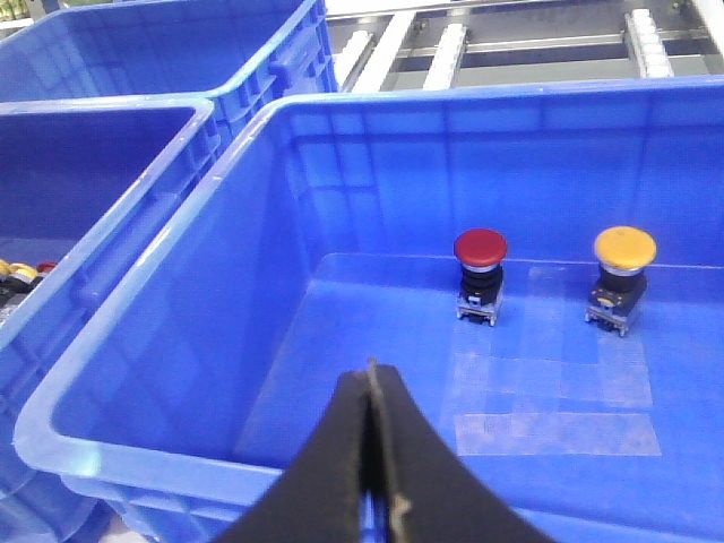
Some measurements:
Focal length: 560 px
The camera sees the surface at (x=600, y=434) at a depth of 37 centimeters.
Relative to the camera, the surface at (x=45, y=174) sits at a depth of 56 centimeters.
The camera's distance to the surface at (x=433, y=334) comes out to 45 centimeters.
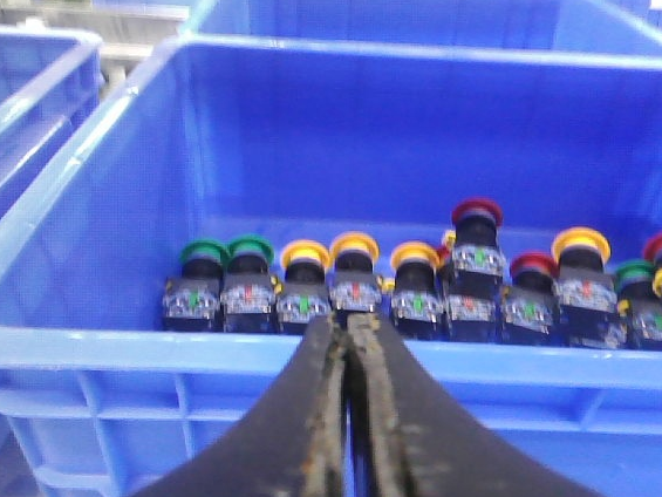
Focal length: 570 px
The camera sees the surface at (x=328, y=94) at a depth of 44 centimeters.
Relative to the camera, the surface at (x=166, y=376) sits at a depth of 19 centimeters.
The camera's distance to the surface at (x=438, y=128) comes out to 46 centimeters.
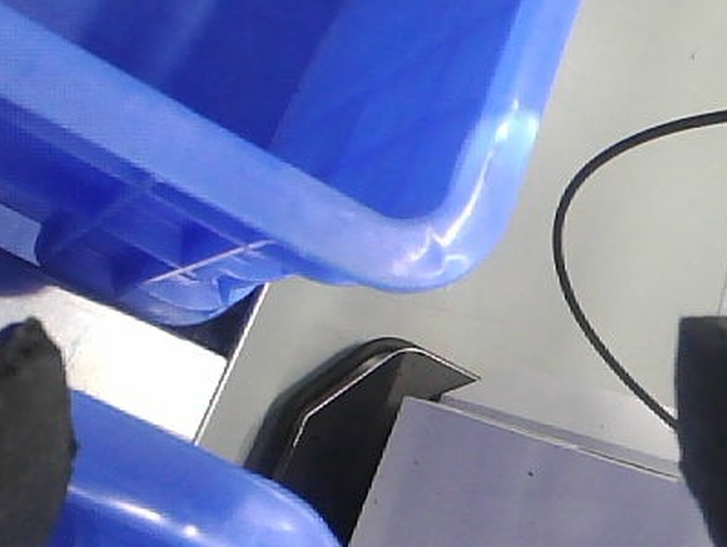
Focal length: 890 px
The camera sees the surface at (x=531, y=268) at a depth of 132 centimeters.
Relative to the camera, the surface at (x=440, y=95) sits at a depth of 22 centimeters.
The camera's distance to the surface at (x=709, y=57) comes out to 152 centimeters.
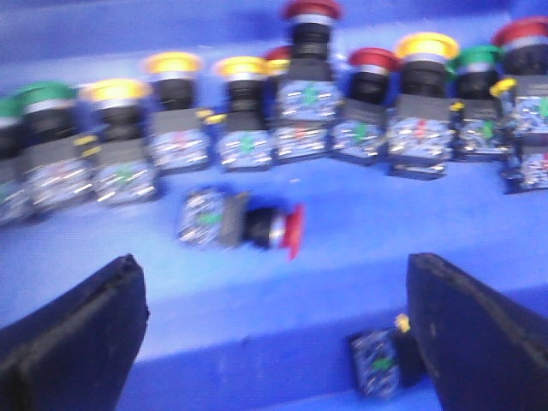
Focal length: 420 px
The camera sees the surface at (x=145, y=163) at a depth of 27 centimeters.
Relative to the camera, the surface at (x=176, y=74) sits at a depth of 28 centimeters.
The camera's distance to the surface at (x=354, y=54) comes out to 29 centimeters.
